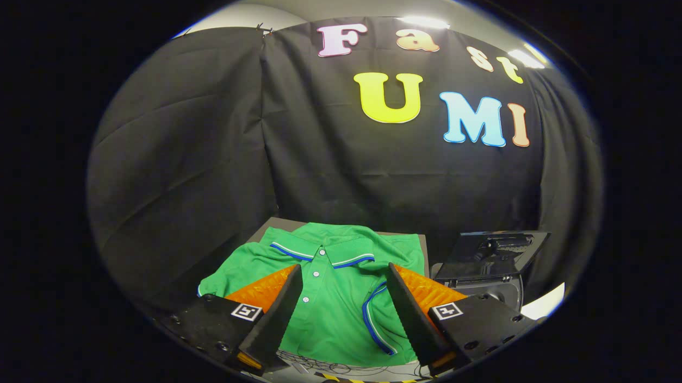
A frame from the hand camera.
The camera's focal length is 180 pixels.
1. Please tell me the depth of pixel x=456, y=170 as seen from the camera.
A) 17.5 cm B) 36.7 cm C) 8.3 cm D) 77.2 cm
D) 77.2 cm
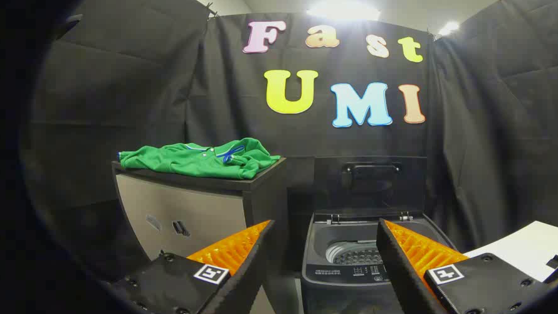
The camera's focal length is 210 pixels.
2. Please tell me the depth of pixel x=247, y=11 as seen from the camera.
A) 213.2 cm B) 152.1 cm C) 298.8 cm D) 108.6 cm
A) 213.2 cm
